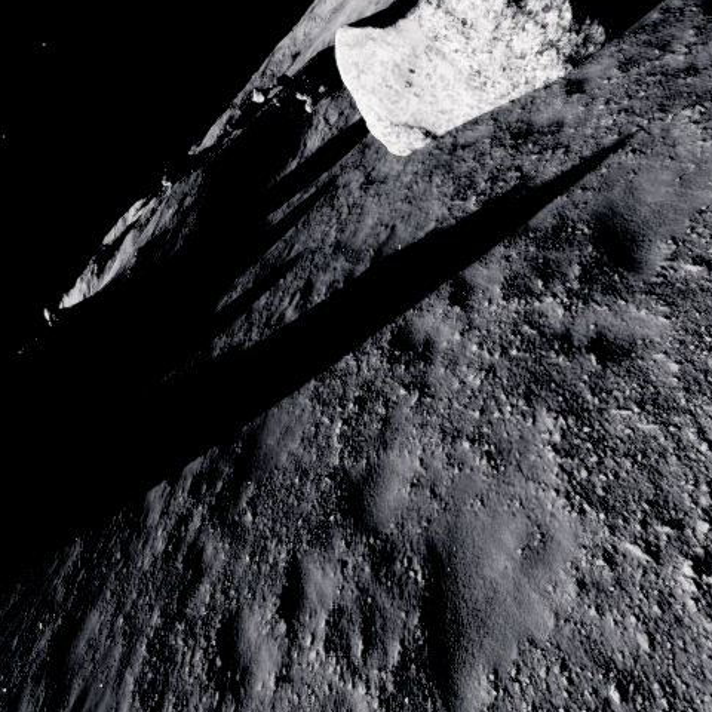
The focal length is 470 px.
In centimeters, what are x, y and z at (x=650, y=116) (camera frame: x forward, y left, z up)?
(563, -367, 299)

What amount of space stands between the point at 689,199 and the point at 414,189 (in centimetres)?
527

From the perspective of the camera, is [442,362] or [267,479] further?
[267,479]

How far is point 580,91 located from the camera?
703 centimetres

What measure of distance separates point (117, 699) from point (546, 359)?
668cm

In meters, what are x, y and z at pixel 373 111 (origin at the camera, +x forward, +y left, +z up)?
(9.62, -0.37, 5.06)

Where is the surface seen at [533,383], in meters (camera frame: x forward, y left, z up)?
(4.63, -1.76, -0.26)

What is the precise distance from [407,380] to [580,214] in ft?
9.50

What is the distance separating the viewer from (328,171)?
45.6ft

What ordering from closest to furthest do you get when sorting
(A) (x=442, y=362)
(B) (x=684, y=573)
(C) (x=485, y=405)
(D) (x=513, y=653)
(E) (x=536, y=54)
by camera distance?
1. (B) (x=684, y=573)
2. (D) (x=513, y=653)
3. (C) (x=485, y=405)
4. (A) (x=442, y=362)
5. (E) (x=536, y=54)

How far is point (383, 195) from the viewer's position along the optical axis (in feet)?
32.5

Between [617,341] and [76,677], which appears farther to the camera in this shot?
[76,677]

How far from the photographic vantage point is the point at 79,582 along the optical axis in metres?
8.61

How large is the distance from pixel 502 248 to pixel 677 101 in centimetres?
264

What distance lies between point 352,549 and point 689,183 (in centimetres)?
515

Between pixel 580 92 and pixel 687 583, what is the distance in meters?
6.95

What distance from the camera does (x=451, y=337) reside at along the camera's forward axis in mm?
5845

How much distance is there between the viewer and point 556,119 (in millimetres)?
7032

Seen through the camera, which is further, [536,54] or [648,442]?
[536,54]

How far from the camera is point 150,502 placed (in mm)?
8591

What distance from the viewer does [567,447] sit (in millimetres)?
4037

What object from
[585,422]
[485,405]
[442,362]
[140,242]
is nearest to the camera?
[585,422]

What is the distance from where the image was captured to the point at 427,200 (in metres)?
8.38
